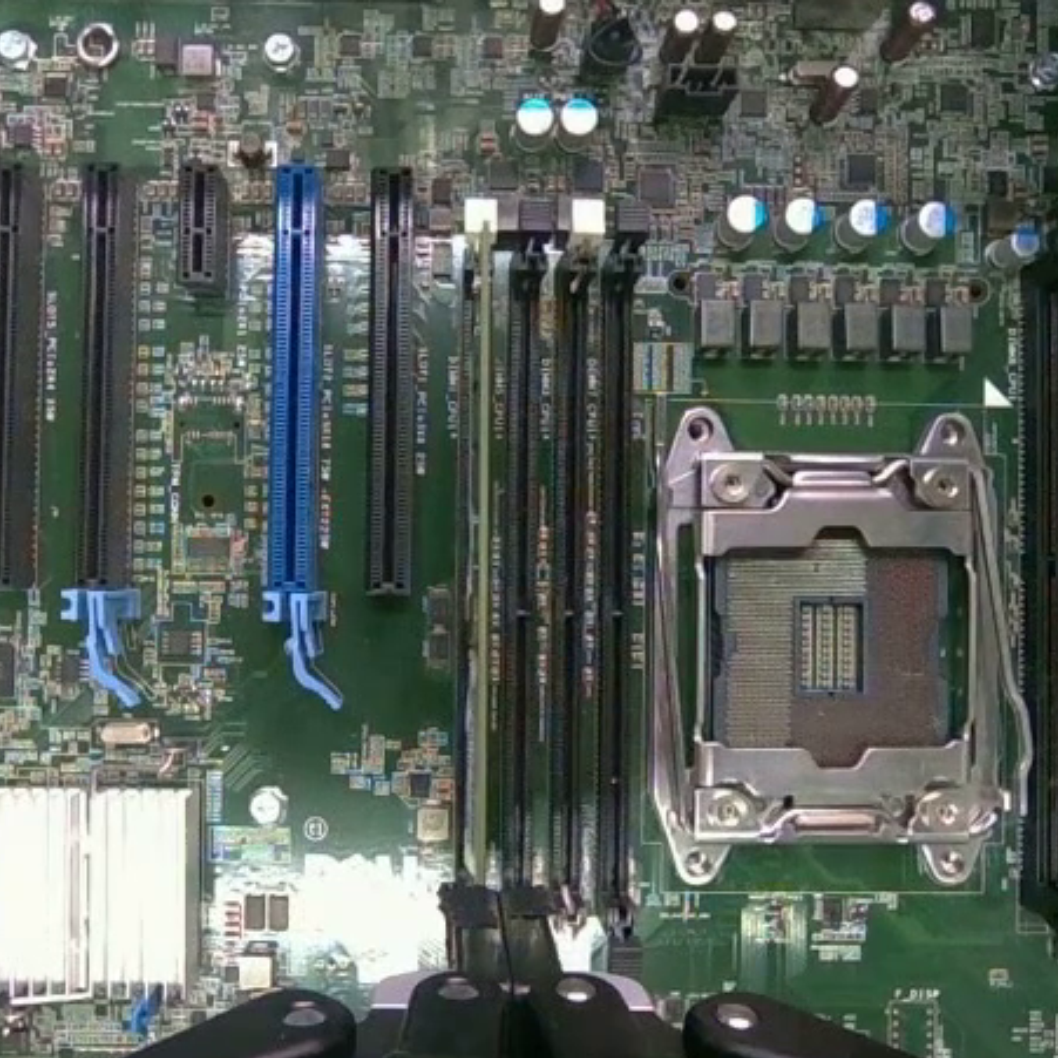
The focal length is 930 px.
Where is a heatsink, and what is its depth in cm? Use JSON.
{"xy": [87, 878], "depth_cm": 19.0}
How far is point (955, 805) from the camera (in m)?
0.197
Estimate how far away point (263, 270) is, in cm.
20.3
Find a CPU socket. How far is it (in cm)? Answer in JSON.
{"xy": [838, 702], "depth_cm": 19.9}
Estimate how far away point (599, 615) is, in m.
0.200
